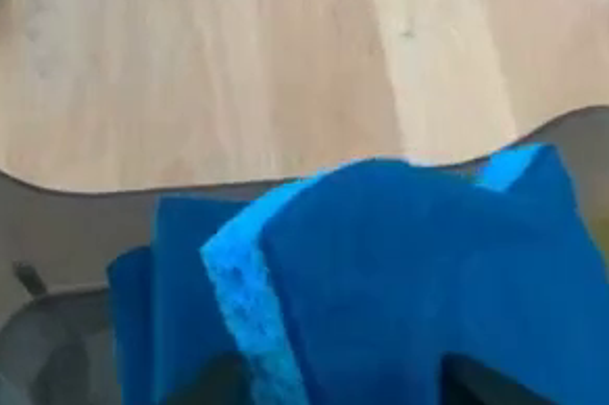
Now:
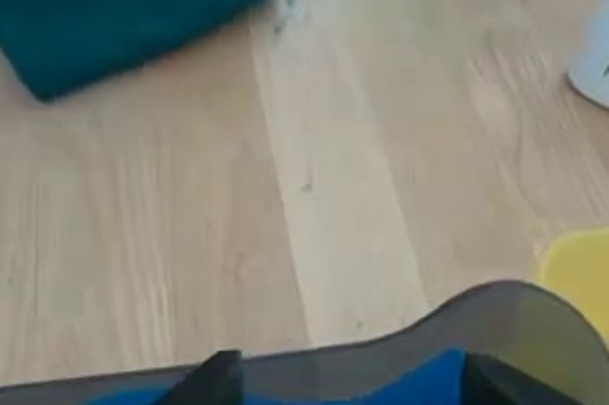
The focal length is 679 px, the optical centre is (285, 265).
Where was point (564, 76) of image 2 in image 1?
out of view
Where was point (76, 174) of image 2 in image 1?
[175, 2]
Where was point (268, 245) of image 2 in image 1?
[370, 88]
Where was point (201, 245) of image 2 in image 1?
[304, 83]
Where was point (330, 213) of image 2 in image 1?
[430, 62]
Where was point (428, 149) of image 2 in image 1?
[527, 4]
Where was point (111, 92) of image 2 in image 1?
out of view
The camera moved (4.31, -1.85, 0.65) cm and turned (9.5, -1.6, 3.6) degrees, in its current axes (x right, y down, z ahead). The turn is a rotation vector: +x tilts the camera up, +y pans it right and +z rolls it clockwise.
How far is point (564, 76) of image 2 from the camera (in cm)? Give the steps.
In image 1: out of view, so can't triangulate
Depth by eye ≈ 31.6 cm
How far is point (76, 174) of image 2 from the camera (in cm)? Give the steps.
In image 1: (175, 2)
Lens distortion: small
Corrected for the turn = (175, 2) rotated by (-9.5, 1.6, -3.6) degrees = (187, 132)
Parallax in x = 187 - 76 = 111 px
Pixels from centre = 187 - 285 = -98 px
Depth = (focal length × move right - pixels from centre × move ahead) / parallax = (679 × 4.31 - (-98) × 0.65) / 111 = (2926.49 - (-63.7)) / 111 = 2990.19 / 111 = 26.9 cm
